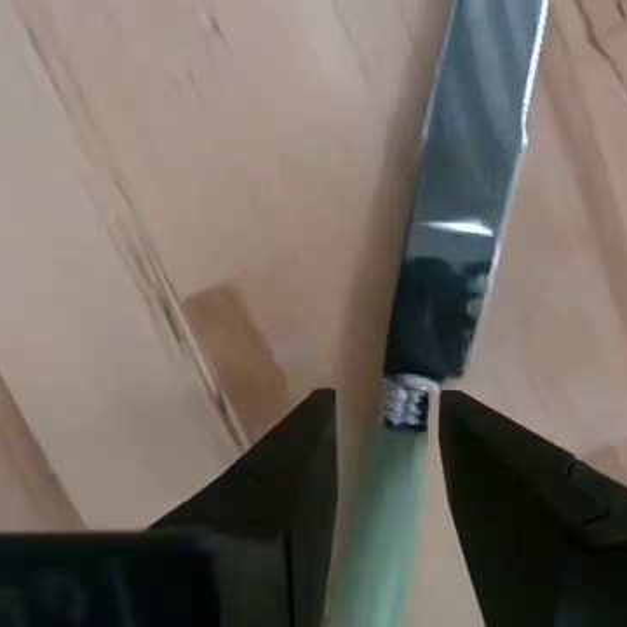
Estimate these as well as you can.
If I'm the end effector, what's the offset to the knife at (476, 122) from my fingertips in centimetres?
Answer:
Right by 1.4 cm; up by 5.2 cm; forward by 1.4 cm
